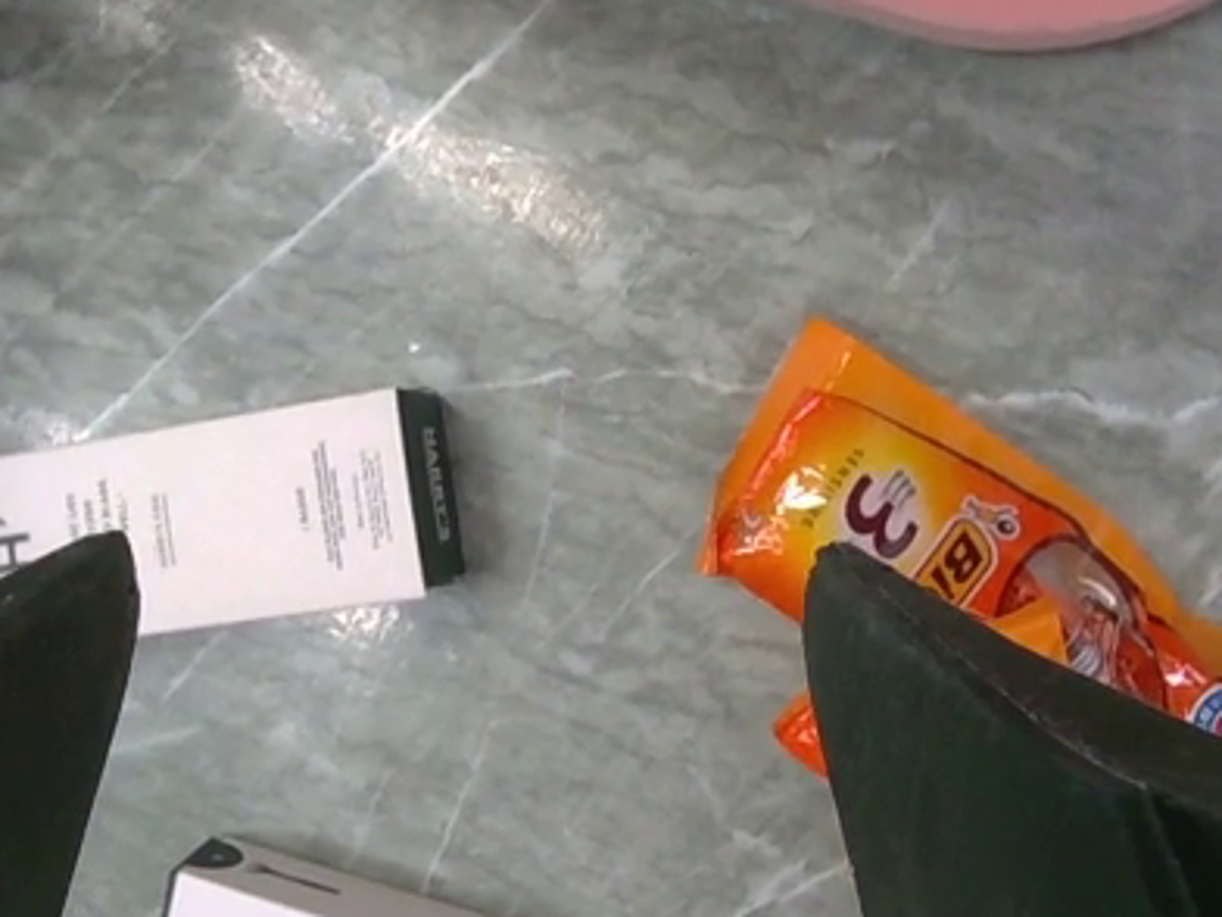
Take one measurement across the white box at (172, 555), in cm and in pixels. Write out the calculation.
True size ≈ 5.4 cm
Edges: (155, 432), (183, 627)
Size in the image = √((183 - 155)² + (627 - 432)²) = 197 px
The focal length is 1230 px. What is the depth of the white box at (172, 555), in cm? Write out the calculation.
Depth = focal length · true size / size in the image = 1230 · 5.4 / 197 = 33.7 cm
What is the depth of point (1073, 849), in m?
0.077
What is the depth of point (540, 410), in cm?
34.8
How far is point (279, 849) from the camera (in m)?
0.363
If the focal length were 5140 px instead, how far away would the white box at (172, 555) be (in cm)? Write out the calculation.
Depth = focal length · true size / size in the image = 5140 · 5.4 / 197 = 140.9 cm
